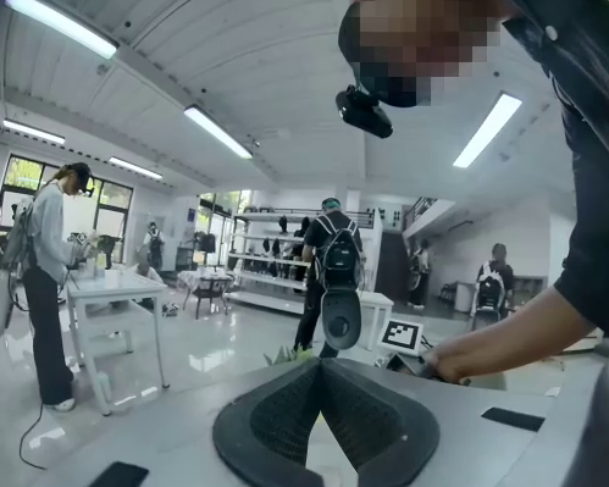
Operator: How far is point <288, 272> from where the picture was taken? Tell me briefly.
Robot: About 3.60 m from the camera.
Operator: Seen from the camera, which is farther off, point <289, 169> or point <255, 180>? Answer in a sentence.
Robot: Point <255, 180> is deeper.
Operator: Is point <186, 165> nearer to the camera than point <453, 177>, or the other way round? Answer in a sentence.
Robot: Point <453, 177> is closer to the camera.
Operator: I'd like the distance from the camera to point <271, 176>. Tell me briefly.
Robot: Roughly 3.82 m.
